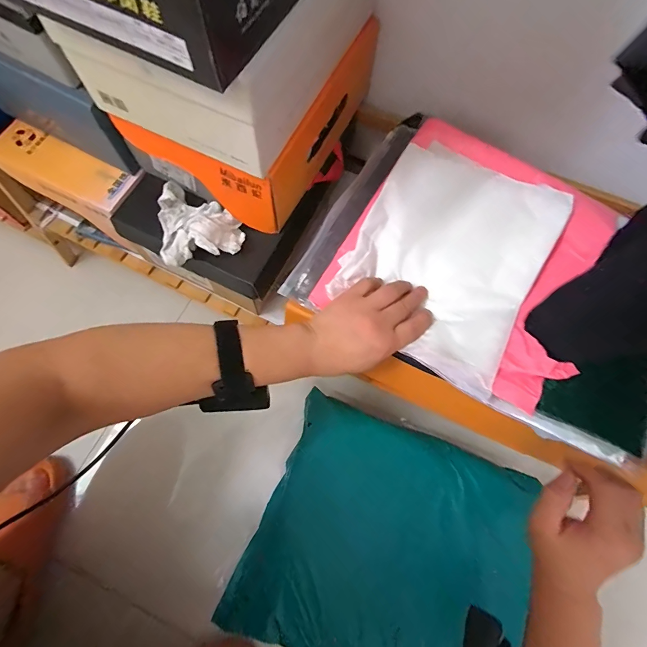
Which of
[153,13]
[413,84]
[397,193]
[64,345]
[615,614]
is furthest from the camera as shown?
[615,614]

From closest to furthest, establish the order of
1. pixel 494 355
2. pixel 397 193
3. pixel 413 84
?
pixel 494 355
pixel 397 193
pixel 413 84

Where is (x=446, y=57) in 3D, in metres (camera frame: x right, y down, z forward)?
(0.161, -0.349, 0.473)

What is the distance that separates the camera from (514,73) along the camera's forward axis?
484 millimetres

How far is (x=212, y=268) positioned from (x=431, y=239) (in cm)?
27.2

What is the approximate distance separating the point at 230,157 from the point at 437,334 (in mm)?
283

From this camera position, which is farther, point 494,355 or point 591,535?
point 494,355

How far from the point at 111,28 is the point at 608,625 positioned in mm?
968

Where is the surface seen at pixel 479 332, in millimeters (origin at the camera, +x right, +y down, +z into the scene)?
(171, 10, 395)

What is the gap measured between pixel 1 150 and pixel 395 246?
54.7 centimetres

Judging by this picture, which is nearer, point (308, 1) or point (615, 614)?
point (308, 1)

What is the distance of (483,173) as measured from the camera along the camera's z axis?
1.418 feet

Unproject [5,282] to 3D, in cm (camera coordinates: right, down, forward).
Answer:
(-67.9, -8.8, 76.9)

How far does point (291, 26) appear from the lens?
0.987ft

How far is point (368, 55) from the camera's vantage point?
47.8cm

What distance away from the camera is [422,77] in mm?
492

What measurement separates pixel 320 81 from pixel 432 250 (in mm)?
226

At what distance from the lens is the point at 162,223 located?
44.7cm

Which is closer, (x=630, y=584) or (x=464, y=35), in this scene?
(x=464, y=35)

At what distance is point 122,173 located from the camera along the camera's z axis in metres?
0.494

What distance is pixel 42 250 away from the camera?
78.4cm

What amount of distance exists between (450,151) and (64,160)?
20.18 inches

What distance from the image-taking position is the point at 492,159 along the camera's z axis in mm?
441
